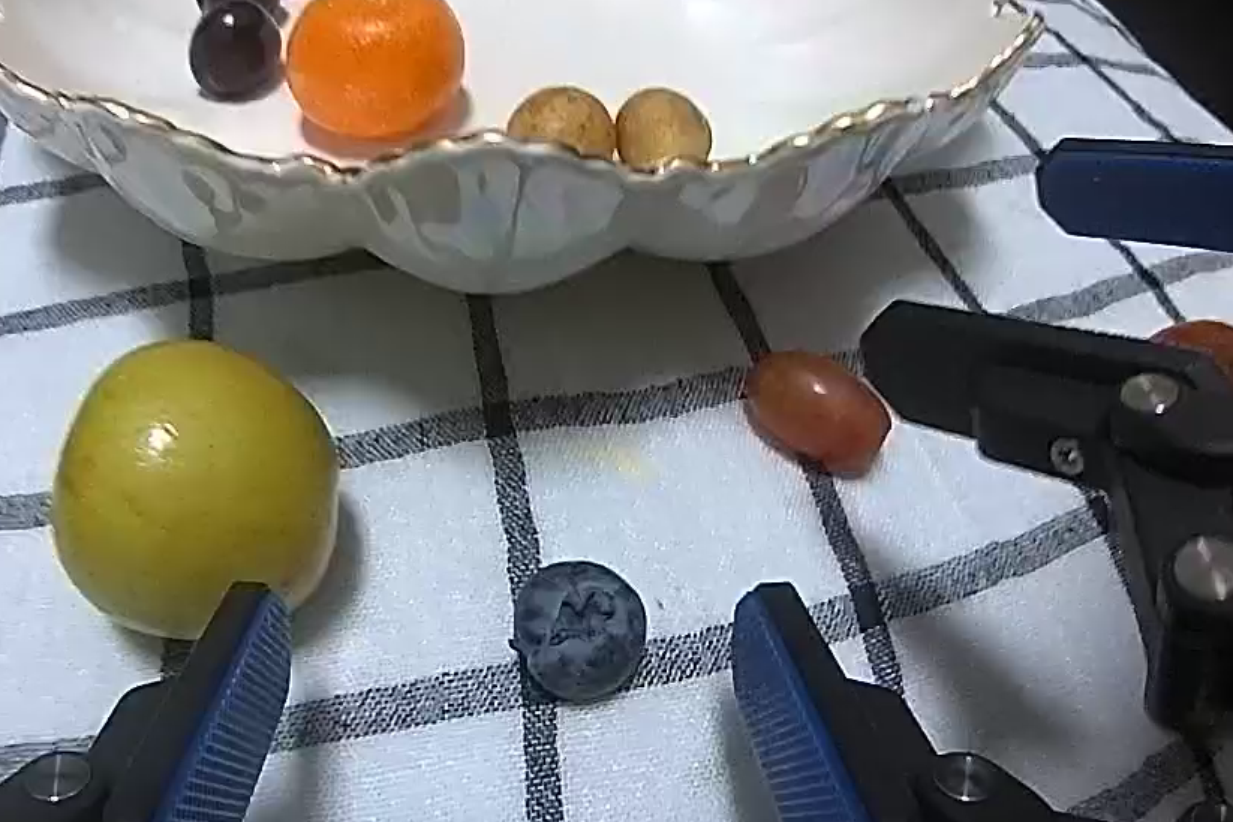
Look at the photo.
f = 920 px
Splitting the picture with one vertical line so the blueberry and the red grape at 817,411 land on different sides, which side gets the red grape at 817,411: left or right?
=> right
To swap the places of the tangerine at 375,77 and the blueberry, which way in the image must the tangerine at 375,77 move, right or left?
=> right
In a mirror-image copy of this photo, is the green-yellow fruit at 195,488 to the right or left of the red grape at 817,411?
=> right
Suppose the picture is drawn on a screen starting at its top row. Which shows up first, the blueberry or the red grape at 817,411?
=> the red grape
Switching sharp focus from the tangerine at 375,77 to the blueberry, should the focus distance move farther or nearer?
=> nearer
